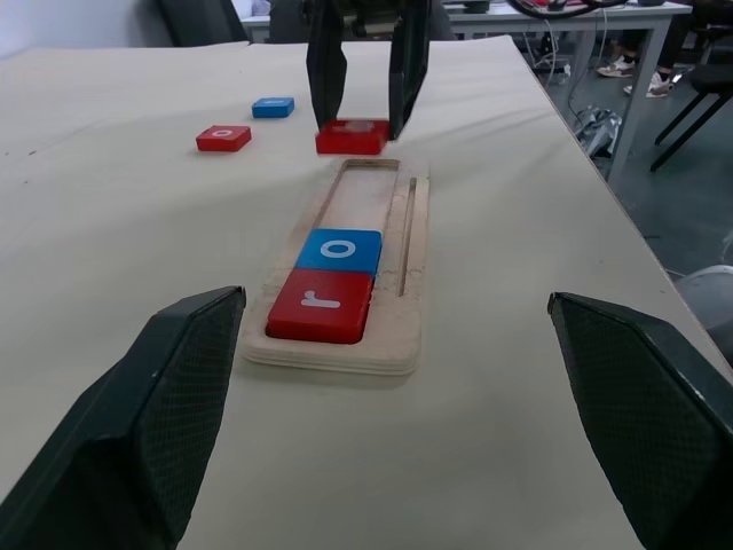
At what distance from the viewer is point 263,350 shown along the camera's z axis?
0.14m

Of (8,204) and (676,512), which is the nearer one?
(676,512)

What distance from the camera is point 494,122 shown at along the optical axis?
0.35m

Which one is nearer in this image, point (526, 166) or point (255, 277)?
point (255, 277)

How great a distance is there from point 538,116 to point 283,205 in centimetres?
23.6

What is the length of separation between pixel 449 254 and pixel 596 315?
0.394 feet

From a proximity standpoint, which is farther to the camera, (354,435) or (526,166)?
(526,166)

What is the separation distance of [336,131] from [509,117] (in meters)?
0.18

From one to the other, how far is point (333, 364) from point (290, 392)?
1.8cm

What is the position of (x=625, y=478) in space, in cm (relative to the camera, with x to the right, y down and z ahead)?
(4.3, 3.3, 7.3)

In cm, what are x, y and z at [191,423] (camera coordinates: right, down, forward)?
(-2.8, 2.3, 7.1)

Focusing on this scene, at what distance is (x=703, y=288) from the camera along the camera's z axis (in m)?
0.36

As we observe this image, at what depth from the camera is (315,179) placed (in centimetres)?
26.6

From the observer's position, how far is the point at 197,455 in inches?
2.88

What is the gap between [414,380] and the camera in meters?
0.14

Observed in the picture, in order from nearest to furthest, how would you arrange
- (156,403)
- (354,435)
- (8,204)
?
(156,403) < (354,435) < (8,204)

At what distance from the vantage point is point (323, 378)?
144 mm

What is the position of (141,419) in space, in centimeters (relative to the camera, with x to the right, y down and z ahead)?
(-2.9, 1.8, 5.7)

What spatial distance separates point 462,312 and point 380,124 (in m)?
0.12

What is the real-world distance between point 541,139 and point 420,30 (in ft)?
0.47

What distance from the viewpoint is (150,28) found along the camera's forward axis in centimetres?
101.8

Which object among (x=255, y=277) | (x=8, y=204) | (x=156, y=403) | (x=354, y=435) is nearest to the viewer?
(x=156, y=403)

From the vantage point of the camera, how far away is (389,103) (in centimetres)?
23.2
